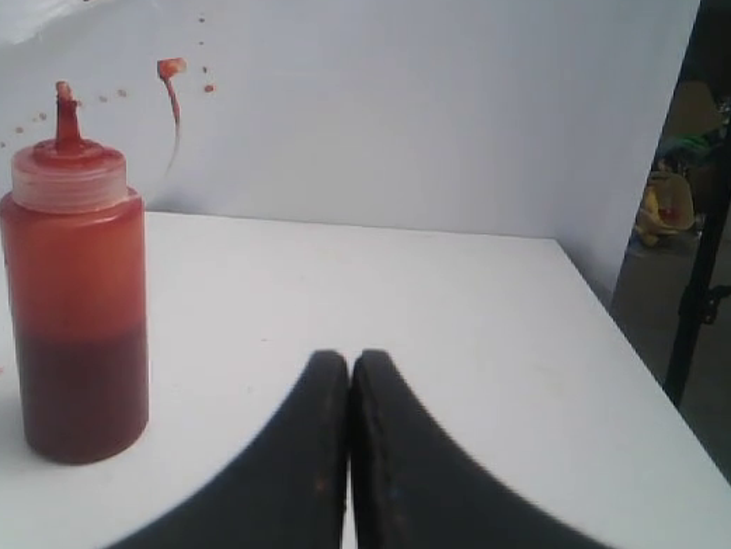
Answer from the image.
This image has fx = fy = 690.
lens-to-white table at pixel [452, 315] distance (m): 0.600
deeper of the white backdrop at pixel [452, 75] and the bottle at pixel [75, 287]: white backdrop
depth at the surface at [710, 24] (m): 3.227
